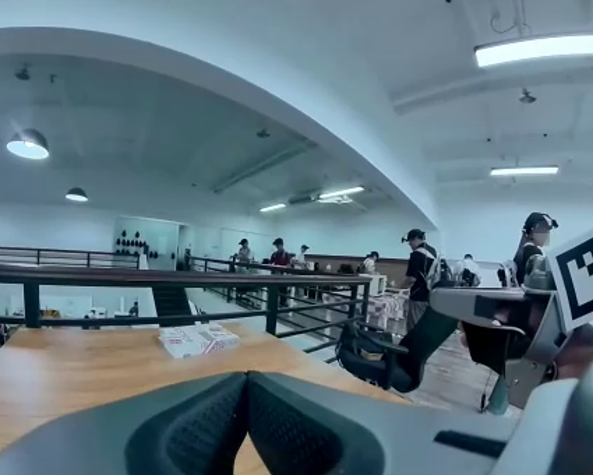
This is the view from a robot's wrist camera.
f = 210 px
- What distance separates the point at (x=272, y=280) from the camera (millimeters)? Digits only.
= 1307
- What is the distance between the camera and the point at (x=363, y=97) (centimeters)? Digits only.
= 253.9
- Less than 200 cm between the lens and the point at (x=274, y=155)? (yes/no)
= No
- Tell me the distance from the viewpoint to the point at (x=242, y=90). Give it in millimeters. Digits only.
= 1305
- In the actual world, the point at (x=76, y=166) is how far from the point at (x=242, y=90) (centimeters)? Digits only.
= 625.1
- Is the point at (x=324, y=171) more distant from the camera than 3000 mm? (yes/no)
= Yes
